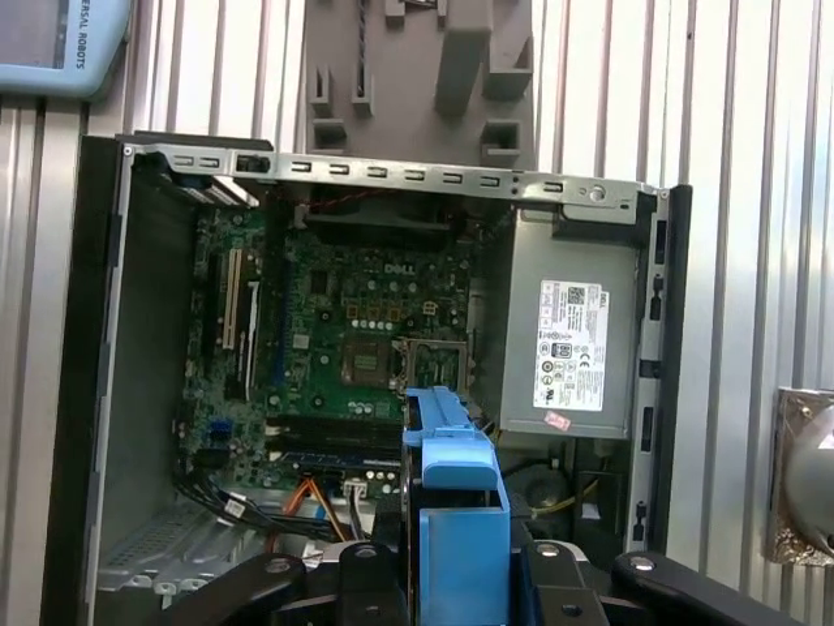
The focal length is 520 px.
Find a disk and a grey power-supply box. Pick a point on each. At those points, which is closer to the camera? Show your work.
Disk: pixel (455, 483), depth ≈ 12.7 cm
Grey power-supply box: pixel (574, 338), depth ≈ 31.5 cm
Compare the depths: 12.7 < 31.5
Closer: disk
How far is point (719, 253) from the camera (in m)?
0.481
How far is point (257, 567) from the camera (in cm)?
10.6
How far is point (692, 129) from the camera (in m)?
0.482
